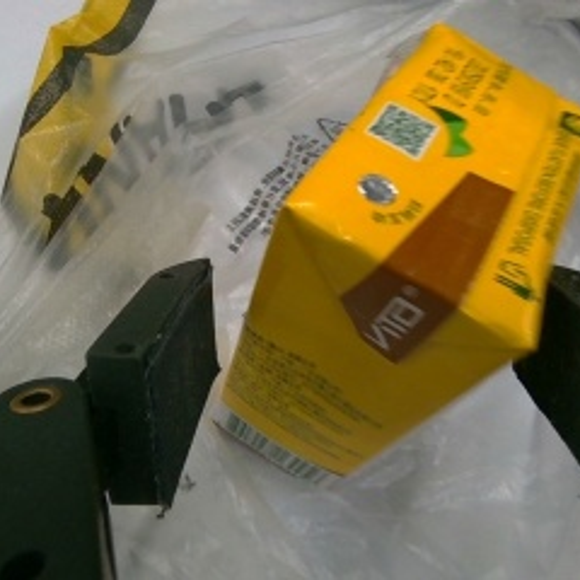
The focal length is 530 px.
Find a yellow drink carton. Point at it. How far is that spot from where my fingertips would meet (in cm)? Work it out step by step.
Where the fingertips would meet: pixel (361, 299), depth ≈ 11.2 cm
Yellow drink carton: pixel (395, 312), depth ≈ 7.8 cm
Forward = object depth - fingertip depth = 7.8 - 11.2 = -3.4 cm
Right of the fingertips ≈ 0.2 cm
Down from the fingertips ≈ 0.1 cm
Straight-line distance = √(forward² + right² + down²) = √((-3.4)² + 0.2² + 0.1²) = 3.4 cm
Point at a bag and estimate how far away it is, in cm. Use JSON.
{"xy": [194, 102], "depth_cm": 19.7}
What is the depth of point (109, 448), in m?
0.073
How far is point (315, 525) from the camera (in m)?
0.152
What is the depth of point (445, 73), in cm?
9.6
